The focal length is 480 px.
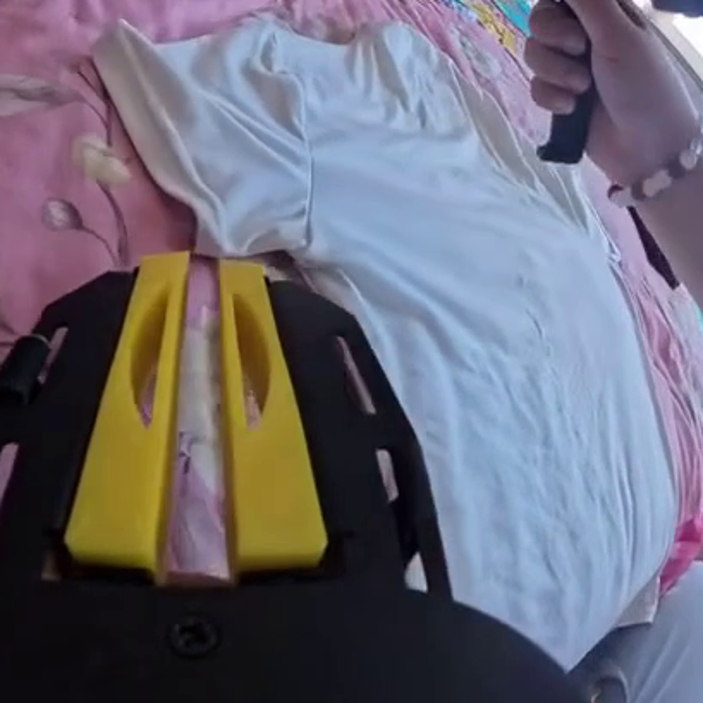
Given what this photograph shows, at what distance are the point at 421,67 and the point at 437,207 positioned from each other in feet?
0.684

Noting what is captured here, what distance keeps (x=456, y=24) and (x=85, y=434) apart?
834mm

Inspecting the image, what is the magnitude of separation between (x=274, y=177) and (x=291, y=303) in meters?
0.181

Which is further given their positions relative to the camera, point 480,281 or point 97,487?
point 480,281

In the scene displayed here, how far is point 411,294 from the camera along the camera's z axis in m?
0.307

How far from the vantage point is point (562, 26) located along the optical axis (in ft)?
0.618

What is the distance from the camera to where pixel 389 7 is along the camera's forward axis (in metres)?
0.508

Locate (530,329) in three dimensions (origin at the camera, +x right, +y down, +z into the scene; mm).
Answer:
(147, -14, 395)

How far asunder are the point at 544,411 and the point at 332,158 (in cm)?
24.1

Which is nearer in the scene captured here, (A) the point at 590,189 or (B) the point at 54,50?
(B) the point at 54,50

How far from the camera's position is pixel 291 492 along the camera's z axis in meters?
0.073

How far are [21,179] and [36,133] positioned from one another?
0.030 m

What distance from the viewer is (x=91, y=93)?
0.196 meters

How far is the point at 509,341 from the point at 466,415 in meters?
0.093

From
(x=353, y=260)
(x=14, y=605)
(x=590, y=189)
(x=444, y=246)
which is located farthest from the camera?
(x=590, y=189)

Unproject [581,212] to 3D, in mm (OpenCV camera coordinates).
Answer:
(318, -169, 614)

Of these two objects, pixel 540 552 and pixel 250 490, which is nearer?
pixel 250 490

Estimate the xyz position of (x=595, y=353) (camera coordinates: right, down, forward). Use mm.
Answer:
(242, 10, 462)

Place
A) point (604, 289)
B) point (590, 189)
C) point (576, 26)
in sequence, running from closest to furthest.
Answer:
point (576, 26), point (604, 289), point (590, 189)

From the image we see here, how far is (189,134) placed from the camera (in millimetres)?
229

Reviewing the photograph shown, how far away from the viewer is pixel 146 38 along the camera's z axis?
22.5 cm

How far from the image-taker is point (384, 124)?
15.03 inches

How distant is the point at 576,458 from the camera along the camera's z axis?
0.373 meters
